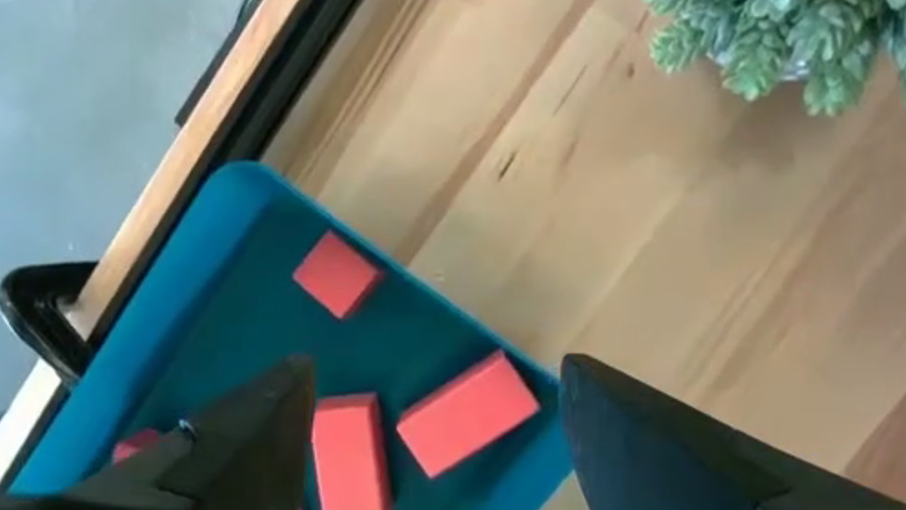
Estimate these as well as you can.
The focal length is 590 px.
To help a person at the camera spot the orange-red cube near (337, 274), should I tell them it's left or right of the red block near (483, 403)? left
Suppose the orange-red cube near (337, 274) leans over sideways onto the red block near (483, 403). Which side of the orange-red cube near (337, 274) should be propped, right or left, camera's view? right
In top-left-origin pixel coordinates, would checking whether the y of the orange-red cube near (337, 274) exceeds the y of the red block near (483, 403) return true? no
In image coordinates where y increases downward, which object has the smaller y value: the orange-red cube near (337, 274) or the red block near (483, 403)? the orange-red cube
